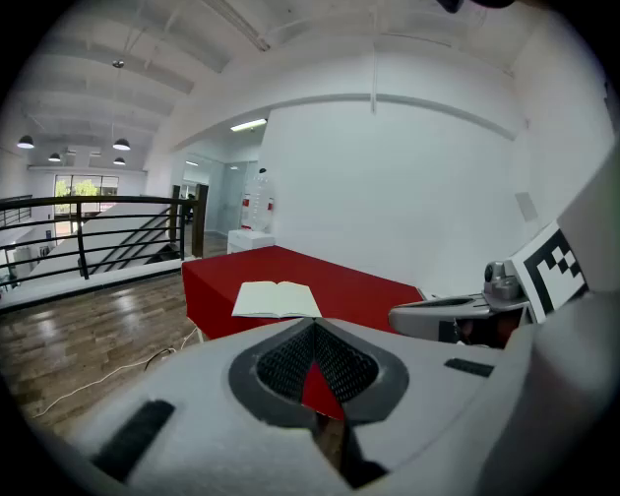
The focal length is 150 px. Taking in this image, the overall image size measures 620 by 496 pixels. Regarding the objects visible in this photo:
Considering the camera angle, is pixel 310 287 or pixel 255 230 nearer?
pixel 310 287

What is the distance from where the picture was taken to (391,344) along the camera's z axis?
62 millimetres

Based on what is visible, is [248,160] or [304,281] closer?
[304,281]

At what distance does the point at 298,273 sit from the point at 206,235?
471.7cm

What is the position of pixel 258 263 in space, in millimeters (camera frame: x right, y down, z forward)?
(-307, 91, 857)

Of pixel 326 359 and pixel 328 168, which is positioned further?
pixel 328 168

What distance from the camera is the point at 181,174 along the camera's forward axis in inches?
123.06

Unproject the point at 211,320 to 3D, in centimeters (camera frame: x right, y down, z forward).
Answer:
(-43.6, 32.0, 55.0)

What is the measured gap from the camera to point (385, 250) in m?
0.98

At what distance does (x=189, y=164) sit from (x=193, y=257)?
12.262 ft

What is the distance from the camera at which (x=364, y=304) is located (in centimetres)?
62.3

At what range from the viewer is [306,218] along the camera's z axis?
119.8 cm

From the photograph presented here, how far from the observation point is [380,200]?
95.9 cm

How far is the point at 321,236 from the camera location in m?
1.17

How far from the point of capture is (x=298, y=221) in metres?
1.23

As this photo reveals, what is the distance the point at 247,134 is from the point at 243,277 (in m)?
4.80

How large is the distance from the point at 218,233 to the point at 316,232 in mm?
4890

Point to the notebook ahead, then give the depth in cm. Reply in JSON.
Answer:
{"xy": [276, 300], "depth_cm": 52.4}
